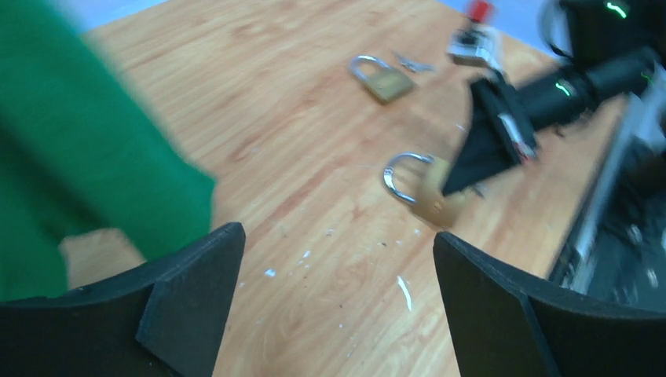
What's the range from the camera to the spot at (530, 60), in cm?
59.8 centimeters
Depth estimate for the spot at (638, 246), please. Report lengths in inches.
15.6 inches
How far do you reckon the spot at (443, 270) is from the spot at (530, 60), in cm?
61.5 centimeters
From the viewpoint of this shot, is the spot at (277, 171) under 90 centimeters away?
yes
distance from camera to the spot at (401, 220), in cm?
38.5 centimeters
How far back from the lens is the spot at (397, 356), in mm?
304 millimeters
